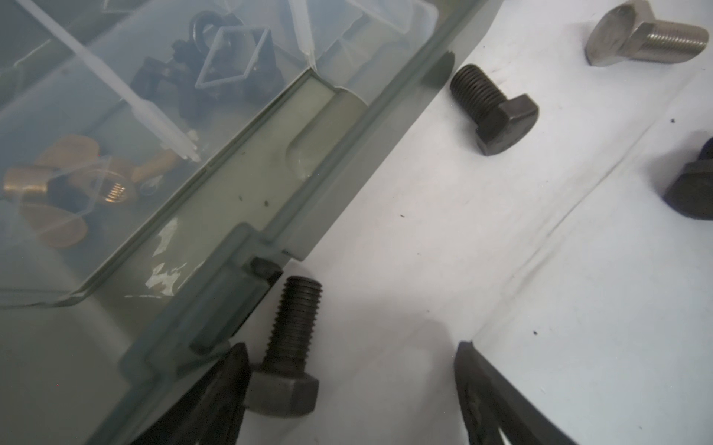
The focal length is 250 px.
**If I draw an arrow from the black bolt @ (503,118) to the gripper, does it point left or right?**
Left

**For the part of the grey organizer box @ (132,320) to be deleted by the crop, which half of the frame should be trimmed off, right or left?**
Left

